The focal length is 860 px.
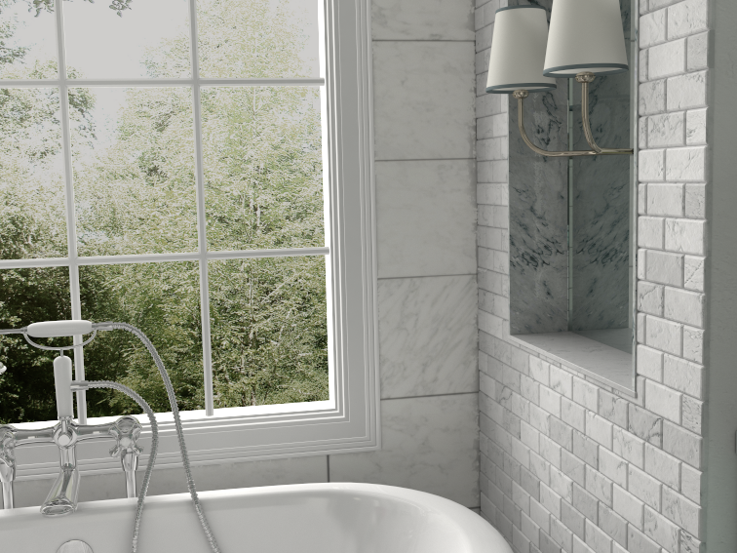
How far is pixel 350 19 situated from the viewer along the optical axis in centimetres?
260

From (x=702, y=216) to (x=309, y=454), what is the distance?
153 centimetres

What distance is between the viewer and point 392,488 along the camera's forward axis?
96.0 inches

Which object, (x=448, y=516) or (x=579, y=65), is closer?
(x=579, y=65)

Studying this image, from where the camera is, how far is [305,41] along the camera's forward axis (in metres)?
7.60

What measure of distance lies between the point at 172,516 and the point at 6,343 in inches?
220

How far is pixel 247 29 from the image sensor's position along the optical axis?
748 cm

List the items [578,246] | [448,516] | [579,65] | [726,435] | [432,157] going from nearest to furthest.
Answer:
[726,435], [579,65], [448,516], [578,246], [432,157]

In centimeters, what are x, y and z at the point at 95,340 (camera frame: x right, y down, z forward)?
(-239, 56, 748)

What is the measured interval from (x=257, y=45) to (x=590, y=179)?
5645 millimetres

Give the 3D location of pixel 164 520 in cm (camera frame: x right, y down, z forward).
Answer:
(-56, 67, 235)

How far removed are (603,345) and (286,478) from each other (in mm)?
1063

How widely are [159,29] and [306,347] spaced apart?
10.1ft

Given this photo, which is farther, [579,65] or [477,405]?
[477,405]

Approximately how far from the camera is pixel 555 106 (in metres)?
2.48

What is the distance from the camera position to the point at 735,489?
5.42 feet

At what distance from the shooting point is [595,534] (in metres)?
2.06

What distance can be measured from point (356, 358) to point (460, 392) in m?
0.37

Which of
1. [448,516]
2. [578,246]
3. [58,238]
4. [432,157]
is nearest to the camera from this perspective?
[448,516]

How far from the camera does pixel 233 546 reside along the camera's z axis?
2.38m

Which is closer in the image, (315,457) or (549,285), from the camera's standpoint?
(549,285)

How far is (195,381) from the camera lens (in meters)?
7.71

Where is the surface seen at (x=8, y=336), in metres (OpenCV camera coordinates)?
(-3.09, 0.52, 7.32)
